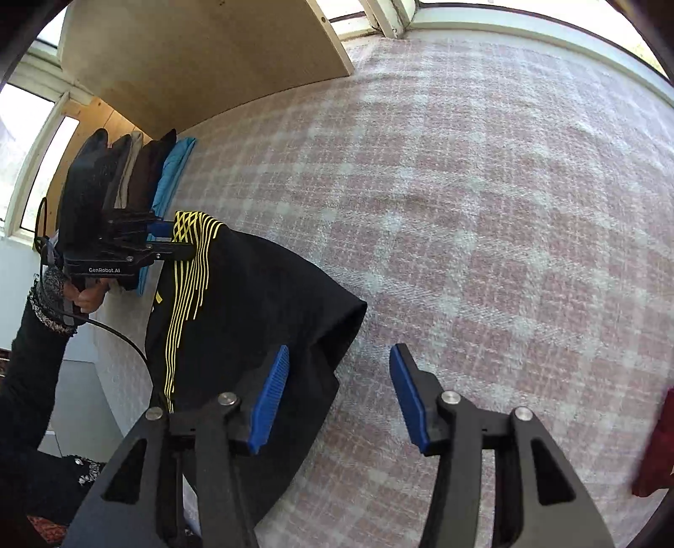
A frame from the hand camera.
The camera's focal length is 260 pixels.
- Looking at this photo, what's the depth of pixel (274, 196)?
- Roughly 21.6 centimetres.
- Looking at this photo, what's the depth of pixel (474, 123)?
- Roughly 14.4 centimetres.
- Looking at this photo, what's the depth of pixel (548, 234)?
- Roughly 11.4 centimetres.
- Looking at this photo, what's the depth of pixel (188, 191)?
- Roughly 30.6 centimetres.
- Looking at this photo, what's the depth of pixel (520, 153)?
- Roughly 12.6 centimetres.
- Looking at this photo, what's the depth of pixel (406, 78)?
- Roughly 17.8 centimetres.
